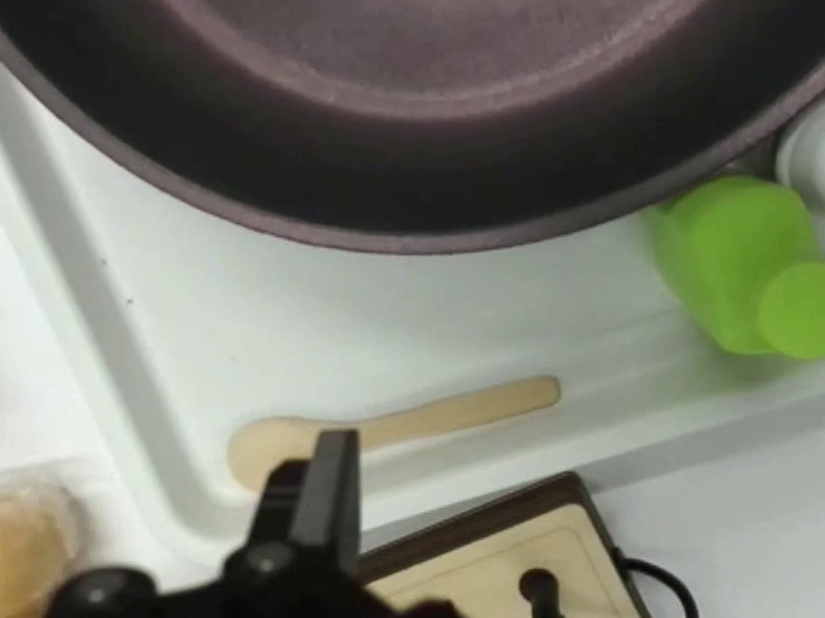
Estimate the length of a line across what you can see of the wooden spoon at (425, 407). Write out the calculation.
Actual span ≈ 12.3 cm
Edge pixels: (228, 465), (535, 376)
Span in the image = sqrt((535 - 228)^2 + (465 - 376)^2) = 320 px
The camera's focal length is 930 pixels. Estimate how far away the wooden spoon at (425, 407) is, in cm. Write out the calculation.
Depth = focal length * actual span / span in the image = 930 * 12.3 / 320 = 35.7 cm
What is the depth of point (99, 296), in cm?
34.3
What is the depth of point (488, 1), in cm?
29.8
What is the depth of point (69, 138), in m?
0.34
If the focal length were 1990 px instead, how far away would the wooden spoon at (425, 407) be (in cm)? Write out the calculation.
Depth = focal length * actual span / span in the image = 1990 * 12.3 / 320 = 76.5 cm
